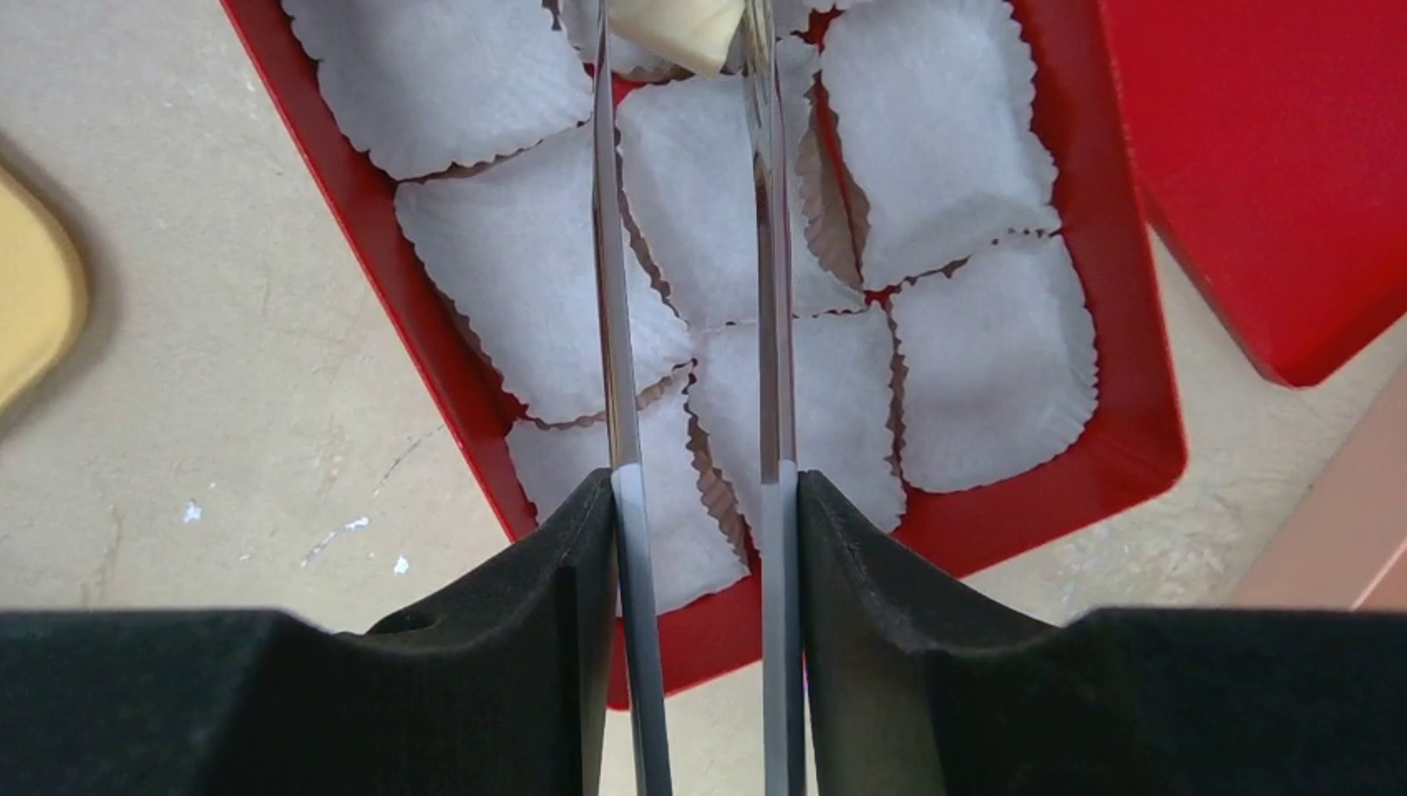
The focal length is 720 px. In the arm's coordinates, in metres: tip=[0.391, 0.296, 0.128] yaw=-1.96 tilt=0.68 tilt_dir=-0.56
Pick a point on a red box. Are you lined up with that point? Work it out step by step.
Red box: at (969, 529)
Going straight down, the gripper lands at: (673, 390)
Offset right in the image ≈ 0.098 m
Offset up in the image ≈ -0.045 m
Image right, in the arm's axes = (cos(yaw), sin(yaw)) = (cos(-1.96), sin(-1.96)) = (-0.379, -0.925)
Image up, in the arm's axes = (-sin(yaw), cos(yaw)) = (0.925, -0.379)
Move = offset right × image right + offset up × image up = 0.098 × (-0.379, -0.925) + (-0.045) × (0.925, -0.379) = (-0.079, -0.074) m
Goal = tip + move = (0.391, 0.296) + (-0.079, -0.074) = (0.312, 0.222) m
Length of the move = √((-0.079)² + (-0.074)²) = 0.108 m
Lined up (within 0.02 m)? 0.108 ≥ 0.02, so no
